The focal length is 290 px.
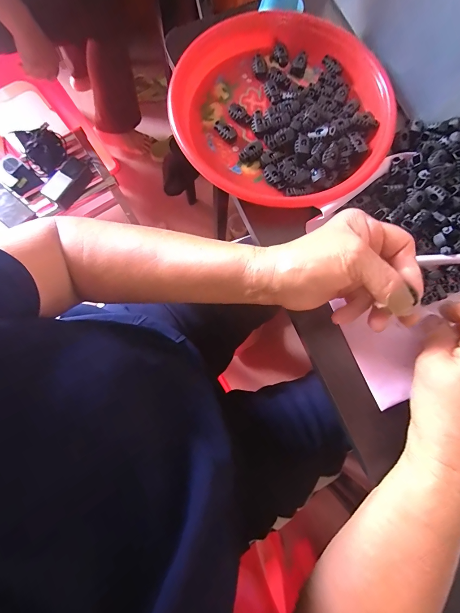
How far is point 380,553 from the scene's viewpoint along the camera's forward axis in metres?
0.216

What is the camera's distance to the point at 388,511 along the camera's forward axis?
223 millimetres

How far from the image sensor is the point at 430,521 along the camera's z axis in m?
0.205

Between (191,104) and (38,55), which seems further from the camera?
(38,55)

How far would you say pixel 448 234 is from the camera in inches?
11.25

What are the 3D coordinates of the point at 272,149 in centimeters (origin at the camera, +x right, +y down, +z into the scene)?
(4.6, -17.0, 31.2)

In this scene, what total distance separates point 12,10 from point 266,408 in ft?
3.014

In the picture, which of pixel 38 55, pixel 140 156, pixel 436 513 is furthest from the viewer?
pixel 140 156

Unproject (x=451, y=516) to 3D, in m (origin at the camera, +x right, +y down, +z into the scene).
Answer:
(0.156, 0.148, 0.202)

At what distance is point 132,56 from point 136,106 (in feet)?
0.715

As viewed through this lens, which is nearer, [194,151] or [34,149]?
[194,151]

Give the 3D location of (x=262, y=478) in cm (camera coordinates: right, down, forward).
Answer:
(4.6, 24.3, 40.6)

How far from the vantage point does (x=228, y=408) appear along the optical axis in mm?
493

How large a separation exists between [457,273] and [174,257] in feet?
0.942

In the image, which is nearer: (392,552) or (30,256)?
(392,552)

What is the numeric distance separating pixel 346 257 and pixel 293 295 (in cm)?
5.1

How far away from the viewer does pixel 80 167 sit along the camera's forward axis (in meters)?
0.760

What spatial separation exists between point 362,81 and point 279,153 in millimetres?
142

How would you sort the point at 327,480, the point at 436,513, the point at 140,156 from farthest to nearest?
the point at 140,156
the point at 327,480
the point at 436,513

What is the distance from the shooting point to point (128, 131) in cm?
110.7

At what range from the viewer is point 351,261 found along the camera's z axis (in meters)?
0.204

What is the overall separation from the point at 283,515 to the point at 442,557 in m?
0.262

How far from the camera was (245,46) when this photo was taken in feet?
1.126
